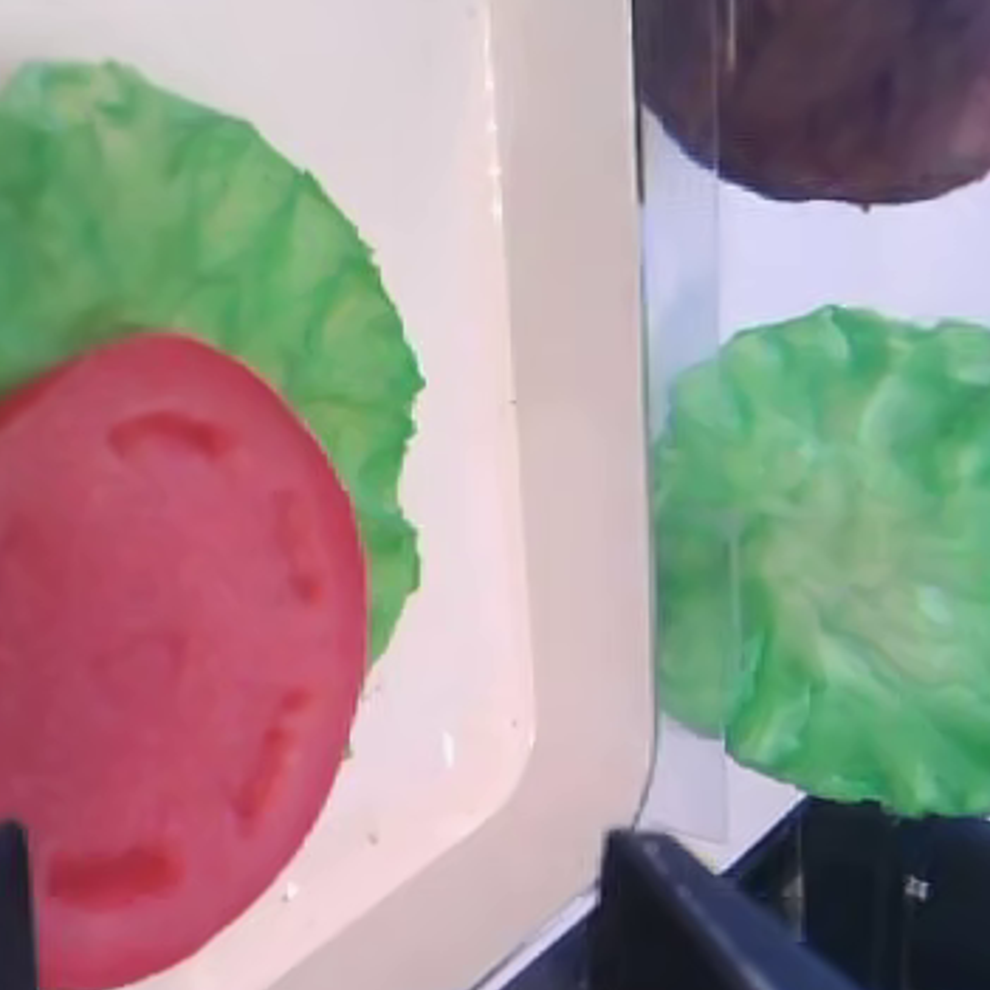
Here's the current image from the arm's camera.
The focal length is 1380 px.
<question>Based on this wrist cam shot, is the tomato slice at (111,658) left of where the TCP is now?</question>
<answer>yes</answer>
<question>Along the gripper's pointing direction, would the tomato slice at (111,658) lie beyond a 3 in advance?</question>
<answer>no</answer>
